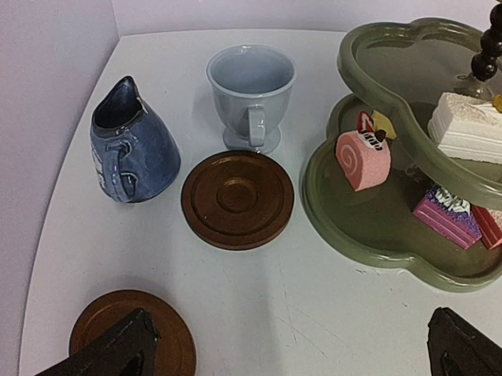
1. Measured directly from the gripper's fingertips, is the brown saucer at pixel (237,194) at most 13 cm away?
no
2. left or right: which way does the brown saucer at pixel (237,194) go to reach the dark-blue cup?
left
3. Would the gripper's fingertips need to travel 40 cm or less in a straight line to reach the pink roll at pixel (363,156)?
yes
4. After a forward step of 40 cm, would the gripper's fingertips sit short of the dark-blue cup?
no
